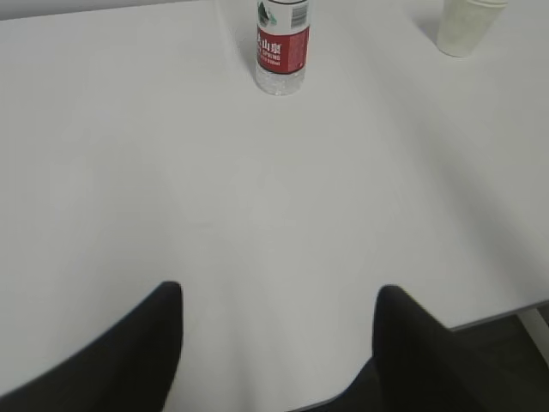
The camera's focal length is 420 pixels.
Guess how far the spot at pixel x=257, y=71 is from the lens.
approx. 17.6 inches

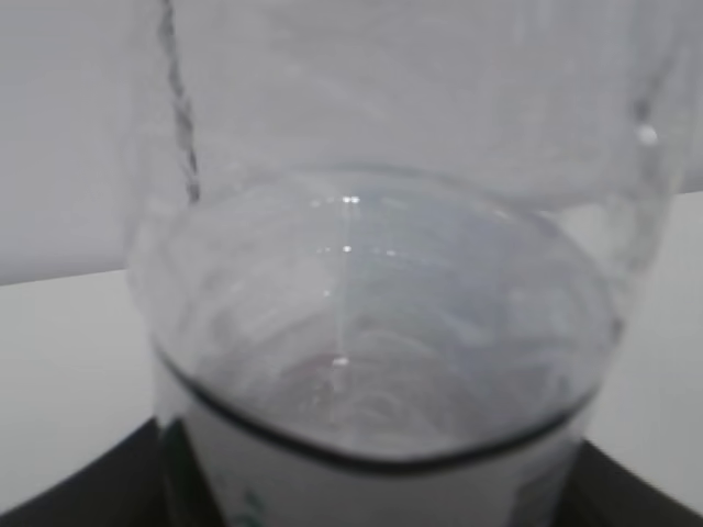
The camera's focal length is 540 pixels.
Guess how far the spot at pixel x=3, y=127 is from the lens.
approx. 10.1 inches

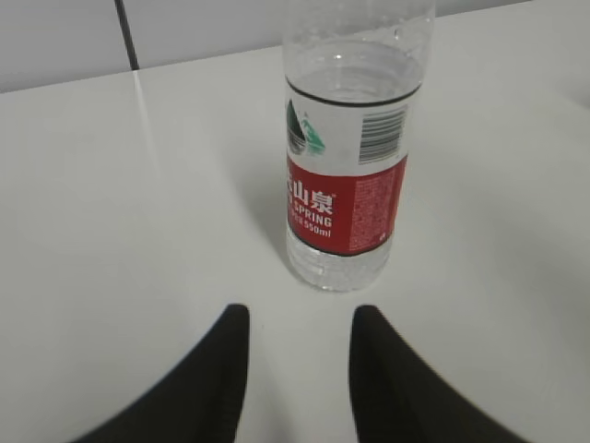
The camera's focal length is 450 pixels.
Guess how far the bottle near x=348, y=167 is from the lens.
approx. 8.1 inches

